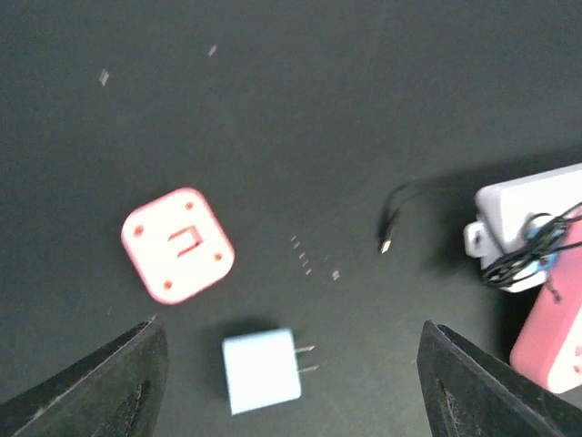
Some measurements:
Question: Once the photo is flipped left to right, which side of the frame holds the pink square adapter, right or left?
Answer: Right.

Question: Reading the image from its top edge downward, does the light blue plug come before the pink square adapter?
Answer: No.

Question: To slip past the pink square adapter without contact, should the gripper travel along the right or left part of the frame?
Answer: Right.

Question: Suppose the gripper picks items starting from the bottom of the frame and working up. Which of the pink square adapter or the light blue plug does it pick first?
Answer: The light blue plug.

